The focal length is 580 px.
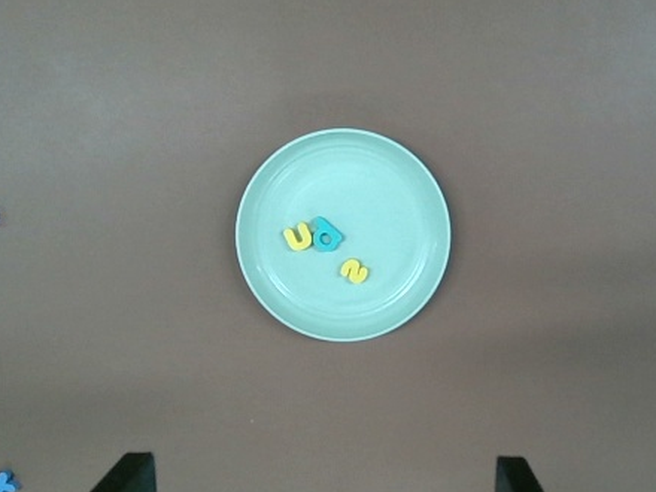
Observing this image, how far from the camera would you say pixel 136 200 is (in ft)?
1.867

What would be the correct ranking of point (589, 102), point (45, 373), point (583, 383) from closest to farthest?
point (589, 102), point (583, 383), point (45, 373)

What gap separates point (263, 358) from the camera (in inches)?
23.01

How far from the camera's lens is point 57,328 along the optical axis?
595 mm

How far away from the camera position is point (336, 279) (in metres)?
0.559

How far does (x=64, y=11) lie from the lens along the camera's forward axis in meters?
0.547

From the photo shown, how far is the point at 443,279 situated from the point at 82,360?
373 mm

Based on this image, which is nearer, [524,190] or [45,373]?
[524,190]

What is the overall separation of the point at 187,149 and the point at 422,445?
37.6 cm

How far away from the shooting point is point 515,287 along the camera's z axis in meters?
0.553

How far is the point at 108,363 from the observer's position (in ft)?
1.960

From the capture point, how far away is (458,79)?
1.734 feet

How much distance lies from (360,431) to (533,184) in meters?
0.302

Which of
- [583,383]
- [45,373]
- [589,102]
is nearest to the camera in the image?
[589,102]

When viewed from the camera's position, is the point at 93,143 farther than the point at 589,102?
Yes

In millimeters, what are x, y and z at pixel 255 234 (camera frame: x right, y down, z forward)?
(-67, -10, 550)

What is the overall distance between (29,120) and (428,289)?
0.410 metres

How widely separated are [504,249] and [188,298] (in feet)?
1.029

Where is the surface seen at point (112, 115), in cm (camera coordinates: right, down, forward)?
(-20.1, -12.2, 55.8)

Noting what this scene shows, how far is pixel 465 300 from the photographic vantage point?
55.8 cm

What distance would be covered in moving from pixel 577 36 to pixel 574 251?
199 mm

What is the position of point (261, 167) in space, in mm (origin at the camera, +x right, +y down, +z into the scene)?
(-59, -71, 529)
